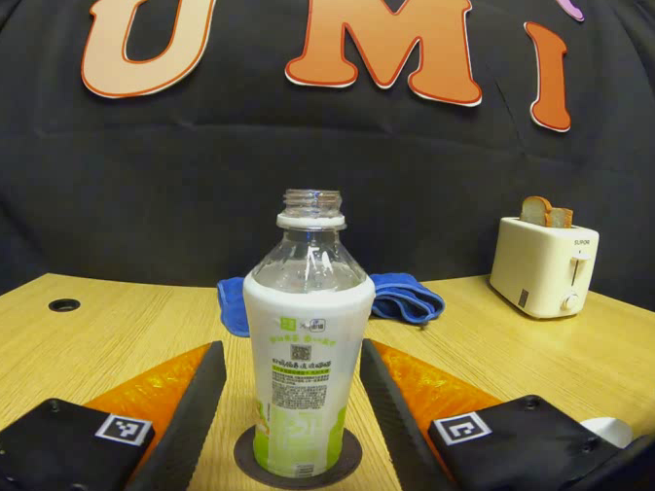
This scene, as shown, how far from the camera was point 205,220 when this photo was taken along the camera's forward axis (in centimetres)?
46.5

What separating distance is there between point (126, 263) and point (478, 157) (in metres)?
0.68

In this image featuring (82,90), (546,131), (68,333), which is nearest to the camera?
(68,333)

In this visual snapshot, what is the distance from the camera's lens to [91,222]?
16.84 inches

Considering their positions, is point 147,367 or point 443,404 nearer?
point 443,404

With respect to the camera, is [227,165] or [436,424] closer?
[436,424]

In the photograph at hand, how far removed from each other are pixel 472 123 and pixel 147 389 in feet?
1.96

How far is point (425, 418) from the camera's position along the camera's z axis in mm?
88

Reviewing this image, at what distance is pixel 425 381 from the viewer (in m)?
0.11

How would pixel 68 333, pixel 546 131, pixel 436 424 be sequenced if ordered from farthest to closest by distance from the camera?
pixel 546 131 → pixel 68 333 → pixel 436 424

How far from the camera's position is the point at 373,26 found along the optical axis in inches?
15.28

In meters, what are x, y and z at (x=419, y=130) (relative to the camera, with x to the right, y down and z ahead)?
(0.158, -0.210, 0.467)

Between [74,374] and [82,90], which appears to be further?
[82,90]

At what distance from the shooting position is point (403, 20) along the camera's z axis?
0.39m

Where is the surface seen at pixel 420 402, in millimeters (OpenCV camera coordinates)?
(36, 66, 98)

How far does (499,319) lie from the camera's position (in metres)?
0.43

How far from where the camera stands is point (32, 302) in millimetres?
320

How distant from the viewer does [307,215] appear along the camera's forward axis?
126 millimetres

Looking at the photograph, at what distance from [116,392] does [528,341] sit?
1.507ft

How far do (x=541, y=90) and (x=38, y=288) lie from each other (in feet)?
3.60

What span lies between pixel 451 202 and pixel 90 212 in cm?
64.5

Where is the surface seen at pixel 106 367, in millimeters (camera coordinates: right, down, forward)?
(-227, 158, 247)

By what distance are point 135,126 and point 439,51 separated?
1.765 ft
